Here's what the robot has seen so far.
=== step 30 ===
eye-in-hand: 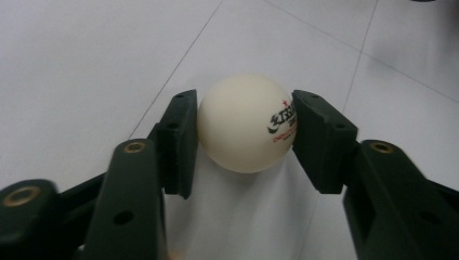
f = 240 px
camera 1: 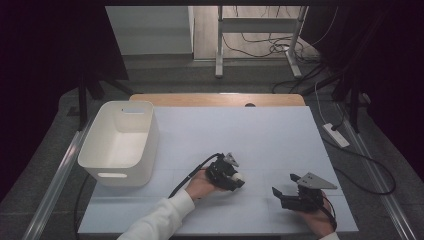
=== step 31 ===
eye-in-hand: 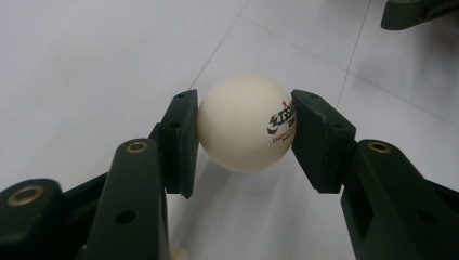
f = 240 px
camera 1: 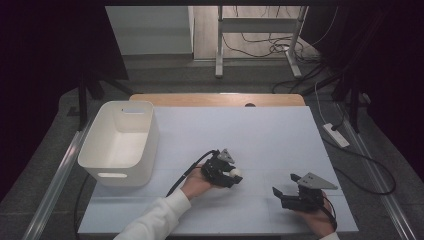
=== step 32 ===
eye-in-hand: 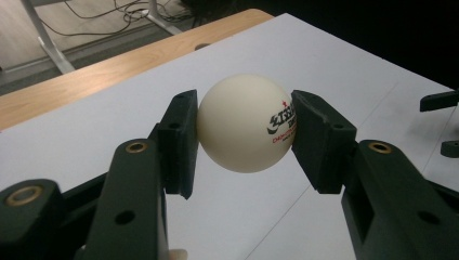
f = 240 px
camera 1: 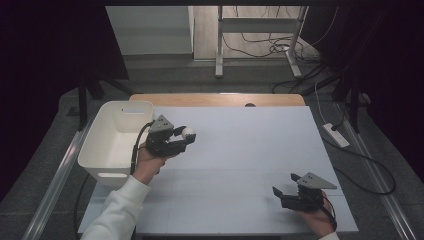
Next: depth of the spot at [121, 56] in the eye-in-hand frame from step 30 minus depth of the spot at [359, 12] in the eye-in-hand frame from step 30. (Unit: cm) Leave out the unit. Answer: -4.5
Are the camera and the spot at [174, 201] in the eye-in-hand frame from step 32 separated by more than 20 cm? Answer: Yes.
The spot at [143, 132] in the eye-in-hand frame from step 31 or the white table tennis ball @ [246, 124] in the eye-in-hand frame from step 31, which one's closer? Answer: white table tennis ball @ [246, 124] in the eye-in-hand frame from step 31
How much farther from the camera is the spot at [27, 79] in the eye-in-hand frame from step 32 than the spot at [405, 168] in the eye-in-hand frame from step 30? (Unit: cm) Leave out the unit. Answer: 130.2
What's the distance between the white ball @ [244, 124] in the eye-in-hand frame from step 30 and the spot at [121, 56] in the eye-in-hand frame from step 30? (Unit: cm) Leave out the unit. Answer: 8.4
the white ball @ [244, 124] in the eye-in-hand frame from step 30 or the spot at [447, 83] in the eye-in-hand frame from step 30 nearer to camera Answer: white ball @ [244, 124] in the eye-in-hand frame from step 30
